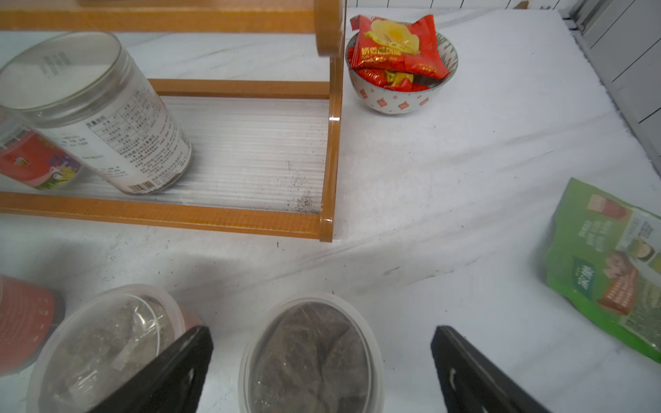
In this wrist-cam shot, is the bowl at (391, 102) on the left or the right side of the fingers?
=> right
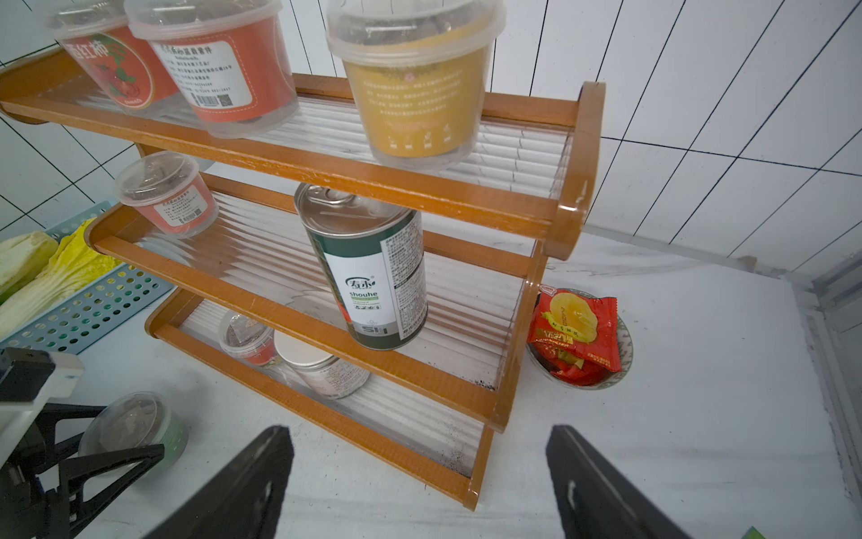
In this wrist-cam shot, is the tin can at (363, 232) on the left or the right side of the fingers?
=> left
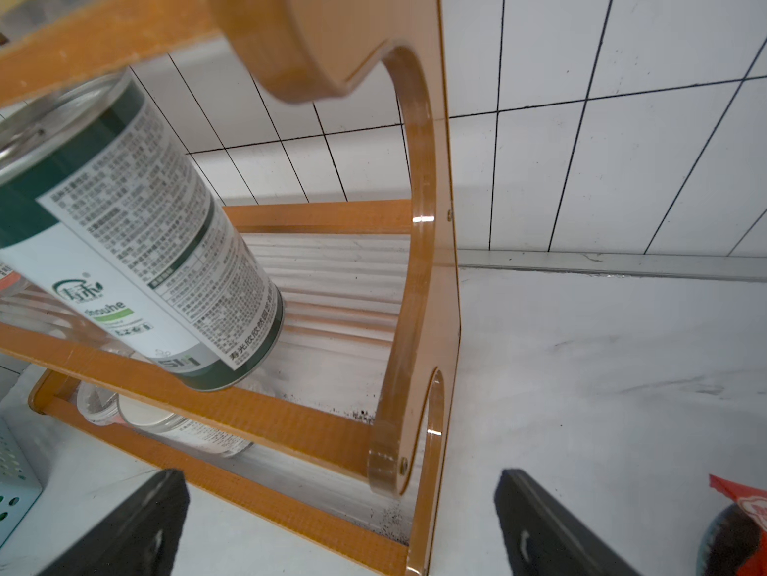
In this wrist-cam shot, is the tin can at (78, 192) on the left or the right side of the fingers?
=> left
